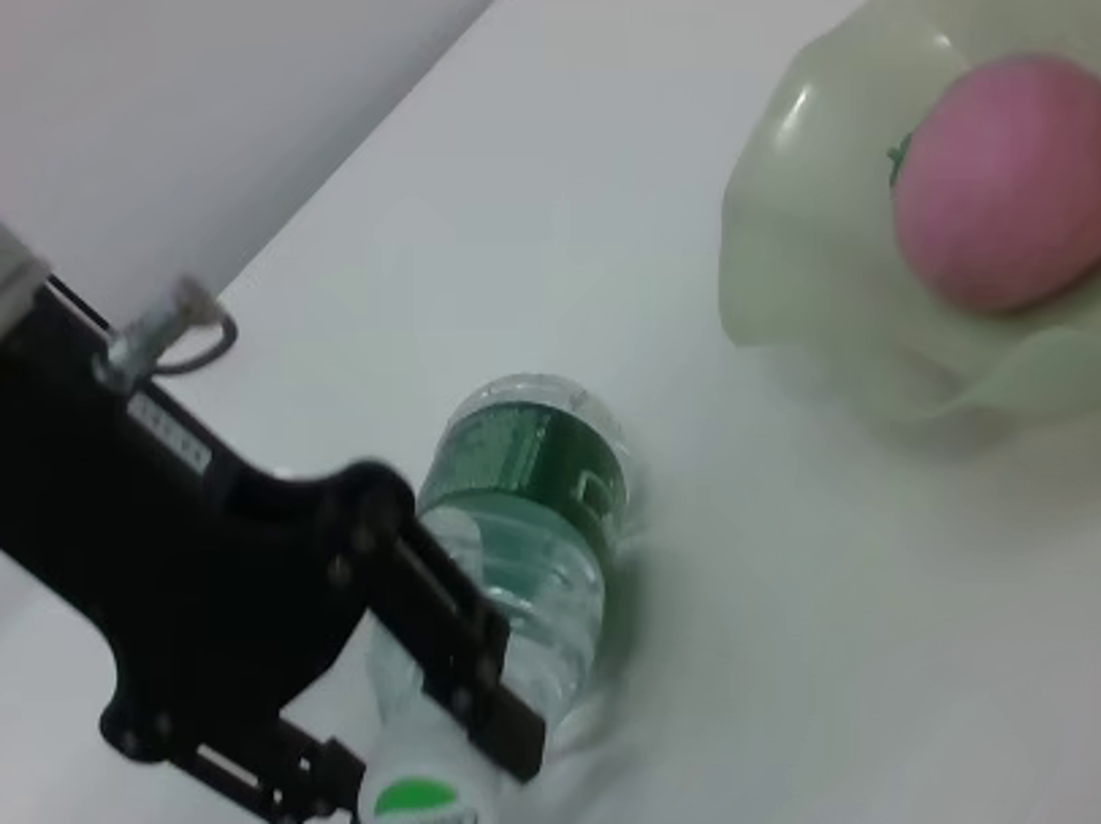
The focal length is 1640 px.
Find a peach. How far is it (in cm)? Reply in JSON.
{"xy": [1018, 182], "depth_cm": 41.7}
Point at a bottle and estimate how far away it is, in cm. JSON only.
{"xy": [538, 535], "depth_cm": 43.3}
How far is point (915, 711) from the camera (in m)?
0.394
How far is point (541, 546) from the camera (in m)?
0.432
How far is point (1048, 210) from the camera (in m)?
0.418
